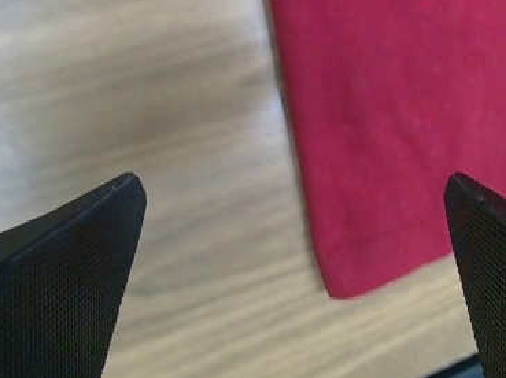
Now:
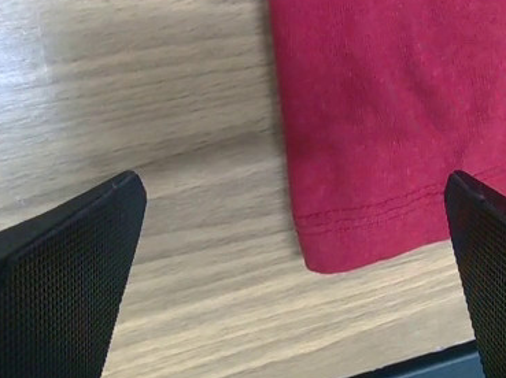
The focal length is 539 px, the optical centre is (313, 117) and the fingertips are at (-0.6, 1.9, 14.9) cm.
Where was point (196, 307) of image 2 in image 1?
[238, 345]
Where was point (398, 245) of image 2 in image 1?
[403, 268]
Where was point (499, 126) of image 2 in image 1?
[470, 160]
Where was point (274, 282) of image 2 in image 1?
[302, 315]
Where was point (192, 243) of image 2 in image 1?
[234, 286]
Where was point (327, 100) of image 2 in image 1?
[334, 153]
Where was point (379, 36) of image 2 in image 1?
[369, 99]
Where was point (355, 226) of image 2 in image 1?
[366, 255]
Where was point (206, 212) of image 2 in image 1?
[244, 258]
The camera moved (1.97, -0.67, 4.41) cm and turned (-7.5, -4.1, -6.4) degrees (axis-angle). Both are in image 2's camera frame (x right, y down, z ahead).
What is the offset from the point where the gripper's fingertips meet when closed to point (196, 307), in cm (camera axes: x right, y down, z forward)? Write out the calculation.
Same point in image 1: (238, 345)
Lens distortion: small
Without the rotation = (238, 345) rotated by (7.5, 4.1, 6.4) degrees = (260, 257)
Parallax in x = 260 - 196 = 64 px
Pixels from centre = 260 - 313 = -53 px
Depth = (focal length * move right - pixels from centre * move ahead) / parallax = (539 * 1.97 - (-53) * 4.41) / 64 = (1061.83 - (-233.73)) / 64 = 1295.56 / 64 = 20.2 cm
Right of the camera = (x - centre x) * depth / focal length = (196 - 313) * 20.2 / 539 = -4.4 cm
Down from the camera = (y - centre y) * depth / focal length = (307 - 117) * 20.2 / 539 = 7.1 cm
From the fingertips = (right, down, depth) - fingertips = (-4.4, 7.1, 20.2) - (-0.6, 1.9, 14.9) = (-3.8, 5.2, 5.3) cm
Between the fingers? no
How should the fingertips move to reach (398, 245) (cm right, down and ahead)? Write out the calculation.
Same point in image 1: (403, 268)
Lens distortion: small
Without the rotation = (403, 268) rotated by (7.5, 4.1, 6.4) degrees = (427, 207)
Parallax in y = 207 - 245 = -38 px
Pixels from centre = 207 - 117 = 90 px
Depth = (focal length * move down - pixels from centre * move ahead) / parallax = (539 * (-0.67) - 90 * 4.41) / (-38) = (-361.13 - 396.9) / (-38) = -758.03 / (-38) = 19.9 cm
Right of the camera = (x - centre x) * depth / focal length = (398 - 313) * 19.9 / 539 = 3.1 cm
Down from the camera = (y - centre y) * depth / focal length = (245 - 117) * 19.9 / 539 = 4.7 cm
From the fingertips = (right, down, depth) - fingertips = (3.1, 4.7, 19.9) - (-0.6, 1.9, 14.9) = (3.7, 2.8, 5.0) cm
Between the fingers? no
